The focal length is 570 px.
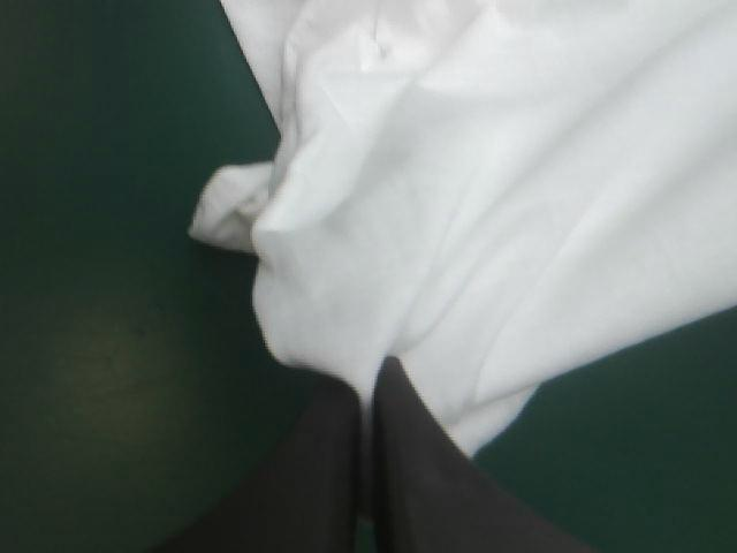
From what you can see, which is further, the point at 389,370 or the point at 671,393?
the point at 671,393

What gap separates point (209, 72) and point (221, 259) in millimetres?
78

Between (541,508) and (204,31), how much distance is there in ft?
0.818

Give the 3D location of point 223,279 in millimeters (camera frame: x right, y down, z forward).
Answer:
(-59, 13, 242)

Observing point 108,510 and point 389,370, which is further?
point 108,510

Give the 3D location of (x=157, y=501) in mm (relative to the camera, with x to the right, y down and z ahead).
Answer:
(-88, 109, 246)

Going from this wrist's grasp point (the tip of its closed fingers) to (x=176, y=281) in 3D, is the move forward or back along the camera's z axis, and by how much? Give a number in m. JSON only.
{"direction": "forward", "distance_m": 0.121}

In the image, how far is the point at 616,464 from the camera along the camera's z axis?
0.256 metres

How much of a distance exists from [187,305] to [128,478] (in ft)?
0.256

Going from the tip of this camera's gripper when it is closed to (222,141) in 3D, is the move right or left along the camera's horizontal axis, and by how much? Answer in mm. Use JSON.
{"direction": "left", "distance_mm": 60}

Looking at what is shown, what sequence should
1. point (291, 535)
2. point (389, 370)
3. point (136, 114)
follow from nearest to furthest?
1. point (291, 535)
2. point (389, 370)
3. point (136, 114)

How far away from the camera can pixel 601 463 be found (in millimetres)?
255

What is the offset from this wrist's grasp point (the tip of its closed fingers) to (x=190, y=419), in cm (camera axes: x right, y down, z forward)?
(-7.6, 4.2, 12.5)

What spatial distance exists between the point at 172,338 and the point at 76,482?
2.85 inches

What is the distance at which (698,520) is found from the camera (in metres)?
0.260

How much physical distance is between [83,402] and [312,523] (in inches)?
8.33

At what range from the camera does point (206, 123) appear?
0.238 meters

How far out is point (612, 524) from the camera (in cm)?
25.6

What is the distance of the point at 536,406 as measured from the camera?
0.824 ft

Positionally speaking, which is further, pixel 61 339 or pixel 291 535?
pixel 61 339

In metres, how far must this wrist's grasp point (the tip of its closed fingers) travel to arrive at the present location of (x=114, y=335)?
0.160

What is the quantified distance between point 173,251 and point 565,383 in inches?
7.04

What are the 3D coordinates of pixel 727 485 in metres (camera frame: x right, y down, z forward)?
(0.164, 0.108, 0.260)

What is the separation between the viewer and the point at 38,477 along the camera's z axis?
9.48 inches

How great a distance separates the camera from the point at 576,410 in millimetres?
253

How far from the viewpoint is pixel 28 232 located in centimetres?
23.6

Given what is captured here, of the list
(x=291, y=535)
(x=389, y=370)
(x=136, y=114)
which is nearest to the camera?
(x=291, y=535)
